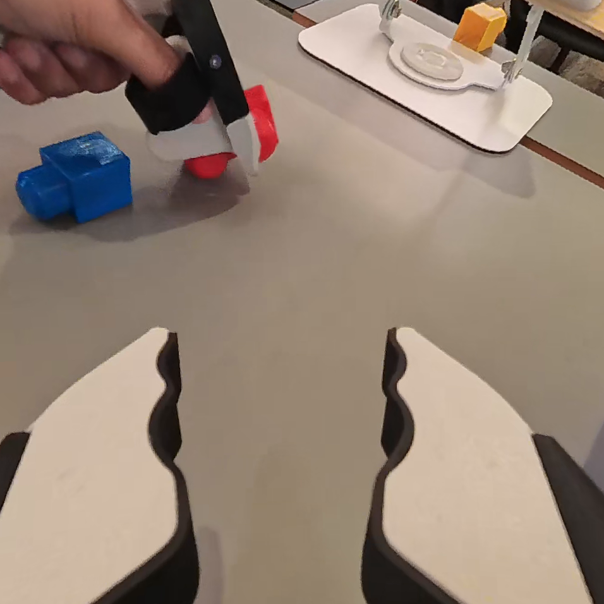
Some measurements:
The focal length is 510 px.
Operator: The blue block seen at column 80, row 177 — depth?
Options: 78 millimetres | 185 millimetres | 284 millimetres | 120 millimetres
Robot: 284 millimetres
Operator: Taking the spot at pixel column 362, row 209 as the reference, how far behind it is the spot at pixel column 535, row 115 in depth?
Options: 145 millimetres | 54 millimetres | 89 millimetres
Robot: 145 millimetres
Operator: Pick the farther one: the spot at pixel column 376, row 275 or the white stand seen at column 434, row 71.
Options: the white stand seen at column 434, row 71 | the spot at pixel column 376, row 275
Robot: the white stand seen at column 434, row 71
